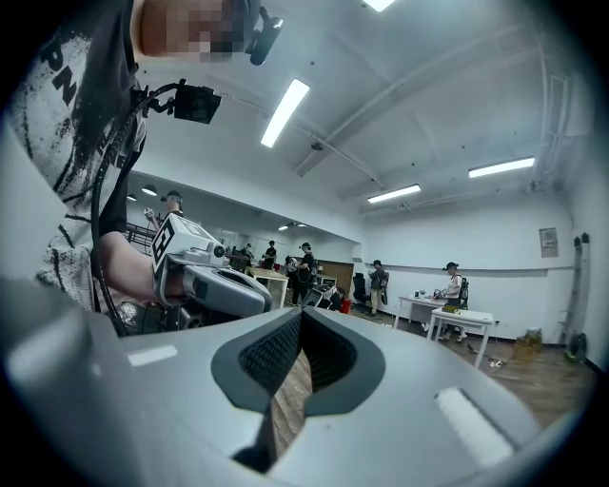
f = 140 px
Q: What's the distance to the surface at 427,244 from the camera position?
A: 317 centimetres
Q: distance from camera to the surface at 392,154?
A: 245 centimetres
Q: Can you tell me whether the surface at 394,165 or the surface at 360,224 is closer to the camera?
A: the surface at 394,165
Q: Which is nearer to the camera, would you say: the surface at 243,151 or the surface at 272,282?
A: the surface at 243,151
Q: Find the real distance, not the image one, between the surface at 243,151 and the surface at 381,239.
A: 475 centimetres
